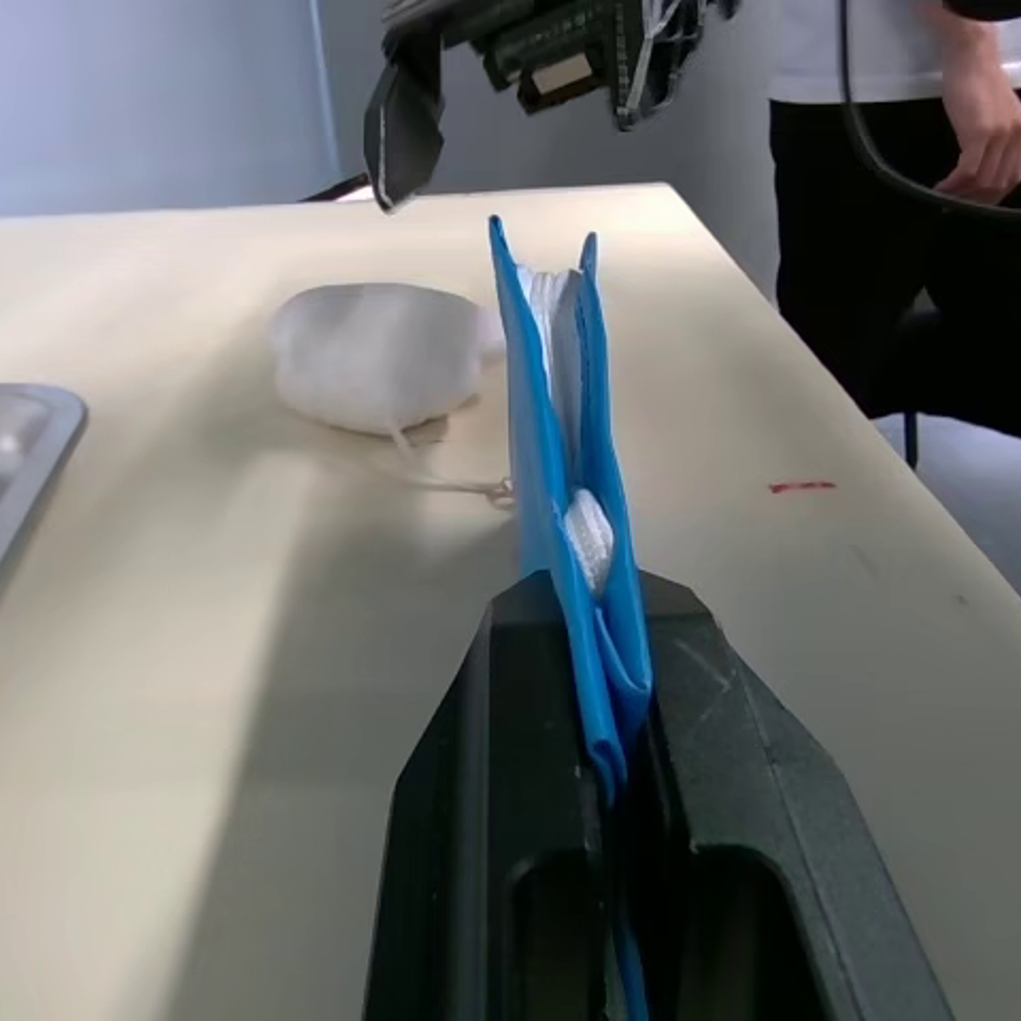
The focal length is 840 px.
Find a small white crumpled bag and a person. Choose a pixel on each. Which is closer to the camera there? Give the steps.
Small white crumpled bag: pixel (375, 356), depth: about 28.8 cm
Person: pixel (983, 132), depth: about 79.1 cm
Compare the depths: 28.8 < 79.1
Answer: small white crumpled bag
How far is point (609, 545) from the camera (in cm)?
8.2
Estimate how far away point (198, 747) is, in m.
0.180
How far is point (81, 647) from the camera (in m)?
0.212
